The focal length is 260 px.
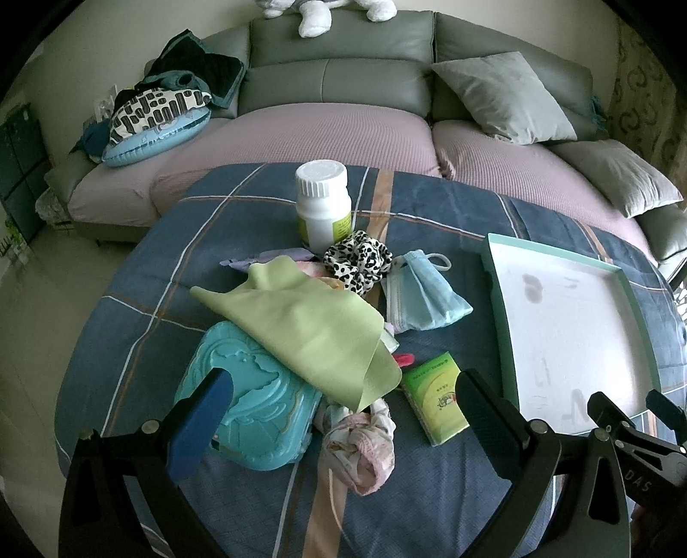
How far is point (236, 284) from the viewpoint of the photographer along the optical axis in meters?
0.26

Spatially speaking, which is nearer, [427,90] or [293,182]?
[293,182]

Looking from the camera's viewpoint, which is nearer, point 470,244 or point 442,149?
point 470,244

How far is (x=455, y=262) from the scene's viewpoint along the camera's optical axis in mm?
279

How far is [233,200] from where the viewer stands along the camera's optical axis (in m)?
0.35

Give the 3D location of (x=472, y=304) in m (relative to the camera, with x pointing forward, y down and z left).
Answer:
(0.247, 0.009, -0.134)

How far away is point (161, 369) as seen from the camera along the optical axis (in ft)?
0.67

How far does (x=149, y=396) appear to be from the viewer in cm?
18.7

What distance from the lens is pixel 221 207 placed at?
1.121 ft

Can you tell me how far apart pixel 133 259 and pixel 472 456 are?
459mm

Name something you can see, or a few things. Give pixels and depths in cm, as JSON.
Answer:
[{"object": "pink crumpled cloth", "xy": [361, 447], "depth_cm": 13.6}]

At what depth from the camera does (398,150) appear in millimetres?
491

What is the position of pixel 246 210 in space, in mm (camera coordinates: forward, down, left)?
(335, -118, 132)

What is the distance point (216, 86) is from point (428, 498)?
1.25 meters

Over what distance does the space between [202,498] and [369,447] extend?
146 mm

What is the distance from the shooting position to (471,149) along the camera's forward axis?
20.20 inches

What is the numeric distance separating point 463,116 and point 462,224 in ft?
2.33

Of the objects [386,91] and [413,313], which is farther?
[386,91]
